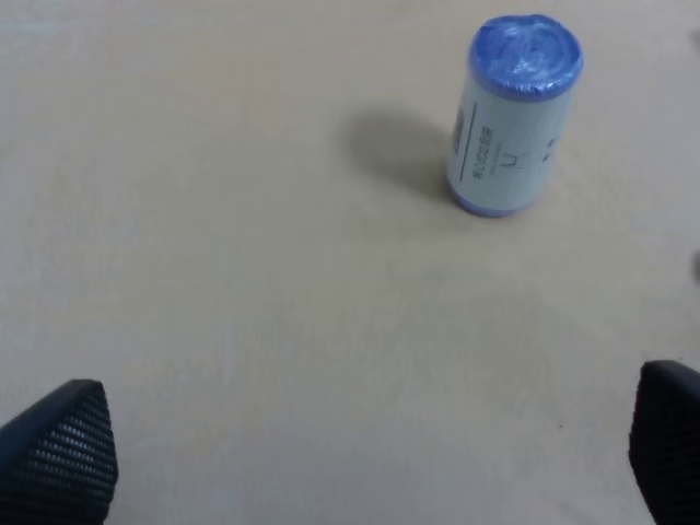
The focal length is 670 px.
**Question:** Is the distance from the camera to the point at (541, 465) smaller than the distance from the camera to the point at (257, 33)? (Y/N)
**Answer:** Y.

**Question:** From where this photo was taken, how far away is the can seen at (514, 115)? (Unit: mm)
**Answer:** About 375 mm.

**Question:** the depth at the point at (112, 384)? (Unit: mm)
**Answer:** About 378 mm.

